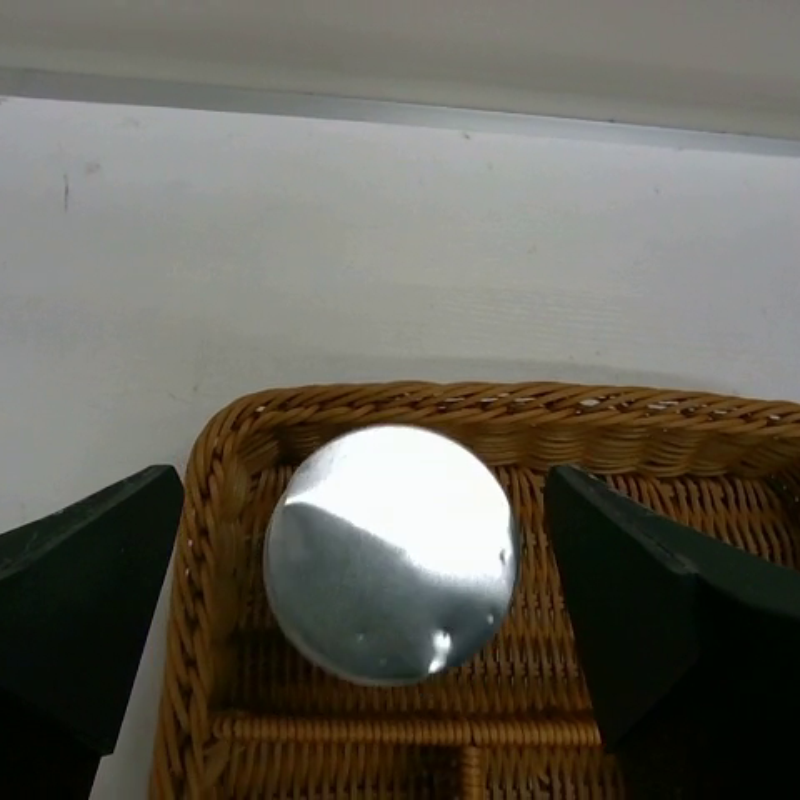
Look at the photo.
1. Is the wicker tray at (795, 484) beyond where the jaws end up after a 200 millimetres advance along their pointing direction?
no
2. teleop check: sideways distance from claw to the wicker tray?
It comes to 198 millimetres to the right.
